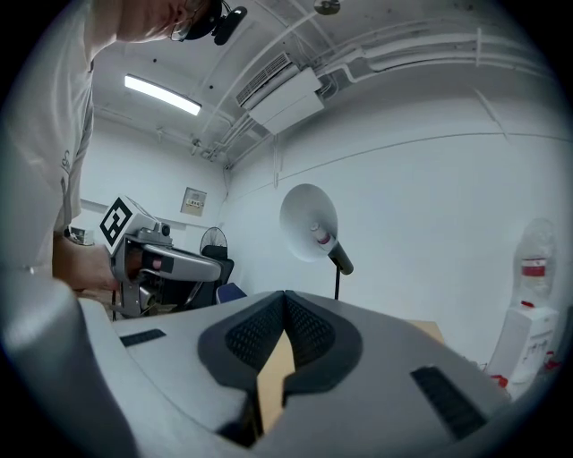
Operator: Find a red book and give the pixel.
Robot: Not in frame
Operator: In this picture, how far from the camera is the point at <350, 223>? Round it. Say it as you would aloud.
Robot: One hundred nine centimetres
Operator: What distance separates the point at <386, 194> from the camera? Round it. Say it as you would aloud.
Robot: Ninety-two centimetres
